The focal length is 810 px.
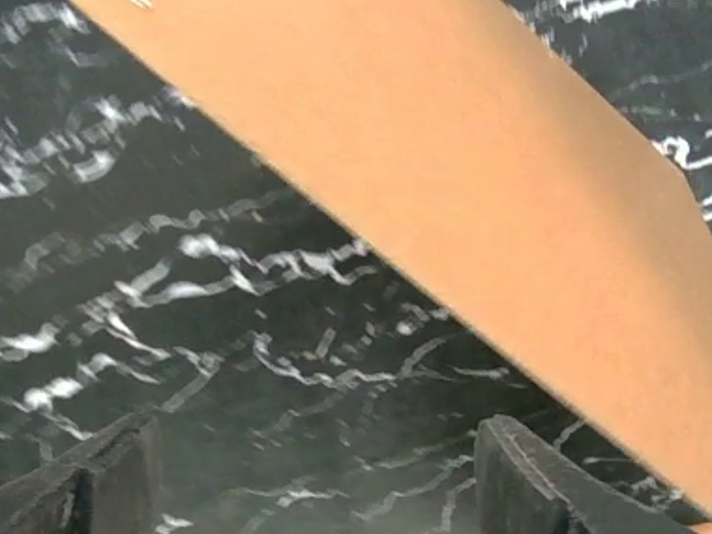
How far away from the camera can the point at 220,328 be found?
18.14 inches

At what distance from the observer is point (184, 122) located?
516mm

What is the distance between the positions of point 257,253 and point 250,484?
0.134 m

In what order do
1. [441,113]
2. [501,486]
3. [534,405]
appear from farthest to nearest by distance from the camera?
[534,405] → [441,113] → [501,486]

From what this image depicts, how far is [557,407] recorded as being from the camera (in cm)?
43.3

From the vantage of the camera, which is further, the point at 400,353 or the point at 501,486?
the point at 400,353

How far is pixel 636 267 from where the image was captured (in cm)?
26.9

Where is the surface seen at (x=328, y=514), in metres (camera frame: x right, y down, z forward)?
(-0.014, 0.130, 0.417)

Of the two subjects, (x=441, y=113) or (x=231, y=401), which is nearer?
(x=441, y=113)

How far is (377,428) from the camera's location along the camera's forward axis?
43.3 cm

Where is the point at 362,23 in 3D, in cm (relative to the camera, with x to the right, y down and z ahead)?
(0.2, -6.3, 21.9)

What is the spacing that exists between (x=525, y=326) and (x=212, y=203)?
339 mm

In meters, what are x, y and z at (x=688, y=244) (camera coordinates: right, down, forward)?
(0.142, -0.009, 0.349)

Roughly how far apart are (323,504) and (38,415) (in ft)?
0.552

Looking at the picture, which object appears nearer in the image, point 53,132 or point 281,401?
point 281,401

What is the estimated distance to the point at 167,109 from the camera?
52.0 cm

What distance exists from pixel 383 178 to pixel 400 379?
28.2 centimetres

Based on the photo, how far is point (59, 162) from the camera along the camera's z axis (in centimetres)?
51.0

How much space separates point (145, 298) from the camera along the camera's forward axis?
0.471 metres

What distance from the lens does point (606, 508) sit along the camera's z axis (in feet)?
0.309

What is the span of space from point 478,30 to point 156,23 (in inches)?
6.80

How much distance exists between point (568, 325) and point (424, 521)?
0.244 metres

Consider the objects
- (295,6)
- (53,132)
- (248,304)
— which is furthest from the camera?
(53,132)
